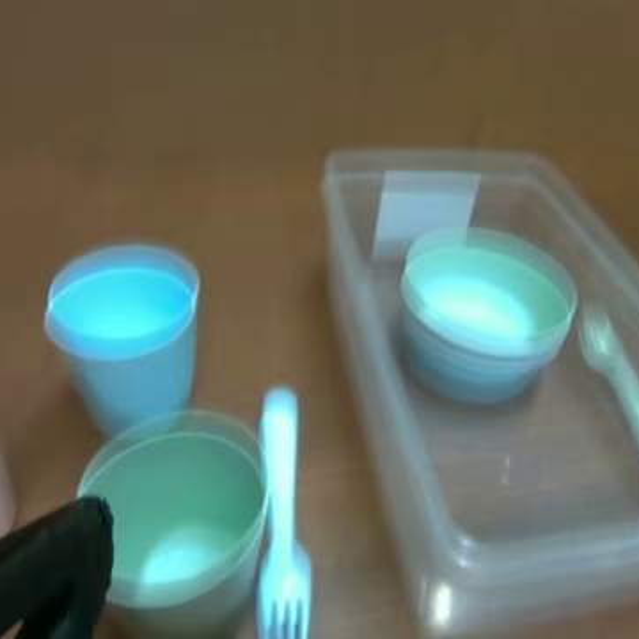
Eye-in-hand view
Prompt: Please estimate the fingertips' distance from the container near (535, 515).
A) 86.7 centimetres
B) 154.8 centimetres
C) 48.6 centimetres
D) 27.2 centimetres
Response: D) 27.2 centimetres

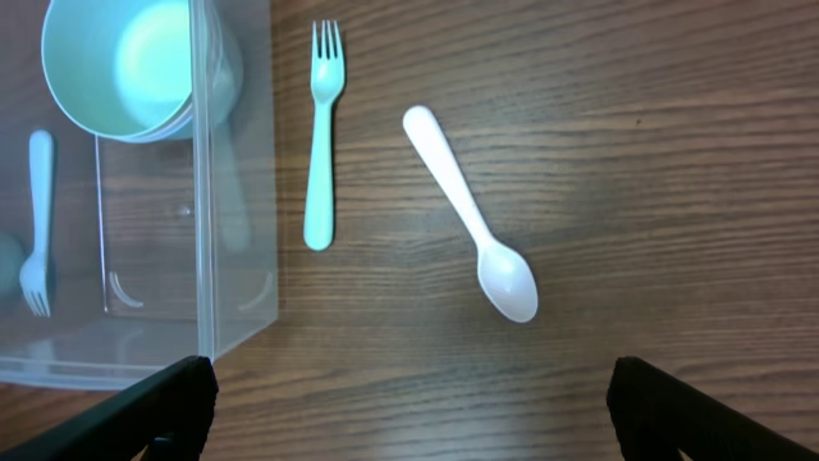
Prompt: Please estimate the fingertips' distance from the container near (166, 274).
A) 30.5 centimetres
B) 52.0 centimetres
Response: A) 30.5 centimetres

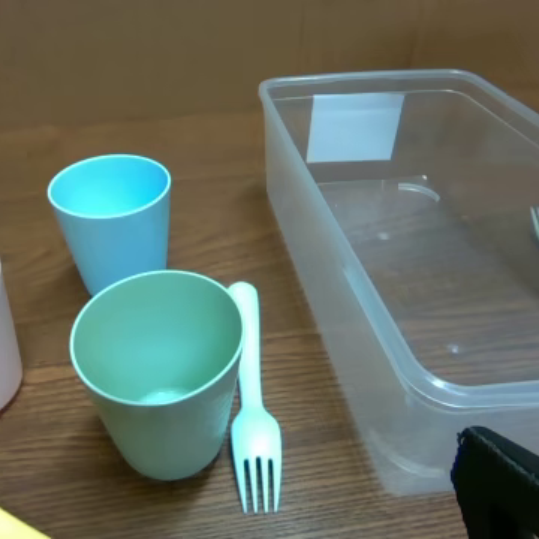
Prompt: Please estimate the fingertips' distance from the container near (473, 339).
A) 27.3 centimetres
B) 51.2 centimetres
Response: A) 27.3 centimetres

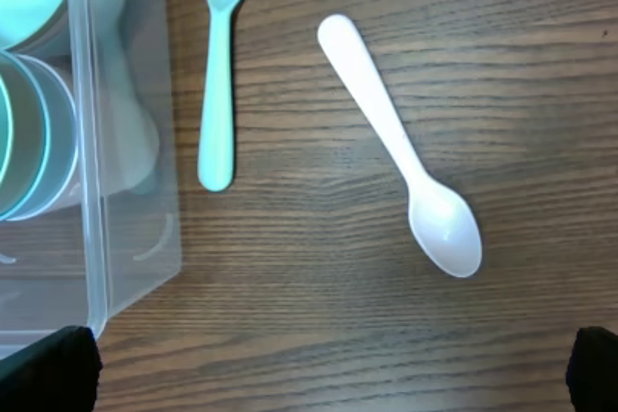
Prompt: Please estimate the fingertips' distance from the container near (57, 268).
A) 58.4 centimetres
B) 29.3 centimetres
Response: B) 29.3 centimetres

